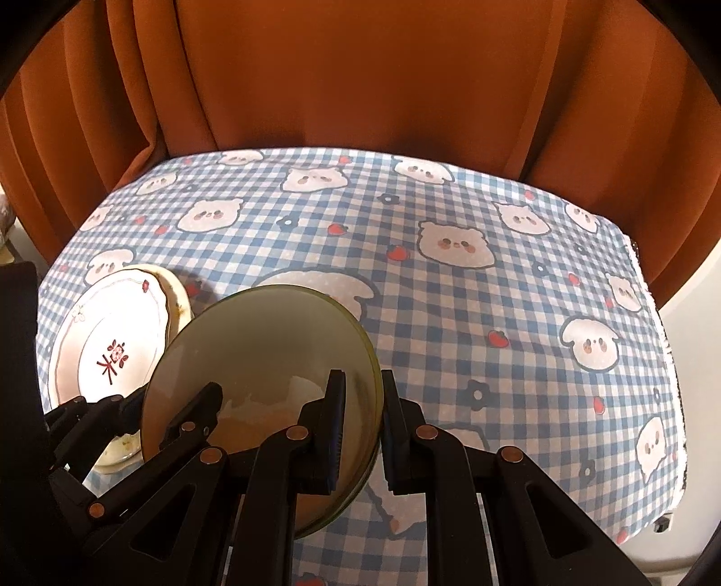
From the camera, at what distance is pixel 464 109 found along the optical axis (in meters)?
0.328

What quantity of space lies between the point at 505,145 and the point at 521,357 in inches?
14.09

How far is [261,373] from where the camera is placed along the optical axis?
139mm

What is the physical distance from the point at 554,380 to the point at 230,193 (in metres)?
0.481

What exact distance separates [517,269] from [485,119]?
0.256 meters

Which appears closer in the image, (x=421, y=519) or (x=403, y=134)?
(x=421, y=519)

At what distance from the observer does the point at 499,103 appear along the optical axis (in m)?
0.297

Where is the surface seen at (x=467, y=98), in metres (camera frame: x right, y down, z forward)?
(0.168, -0.324, 0.311)

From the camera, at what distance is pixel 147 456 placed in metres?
0.089

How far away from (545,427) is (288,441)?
0.239m

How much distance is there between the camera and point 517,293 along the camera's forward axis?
281mm

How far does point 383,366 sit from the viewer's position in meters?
0.227

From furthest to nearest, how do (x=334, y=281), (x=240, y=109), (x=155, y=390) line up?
(x=240, y=109) → (x=334, y=281) → (x=155, y=390)

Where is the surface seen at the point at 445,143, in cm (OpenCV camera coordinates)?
(14.8, -28.1, 39.3)

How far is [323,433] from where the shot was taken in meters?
0.077

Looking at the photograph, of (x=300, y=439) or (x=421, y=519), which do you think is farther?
(x=421, y=519)

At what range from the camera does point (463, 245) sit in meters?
0.317

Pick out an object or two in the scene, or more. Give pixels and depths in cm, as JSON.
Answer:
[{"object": "bowl", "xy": [278, 353], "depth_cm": 13.9}]
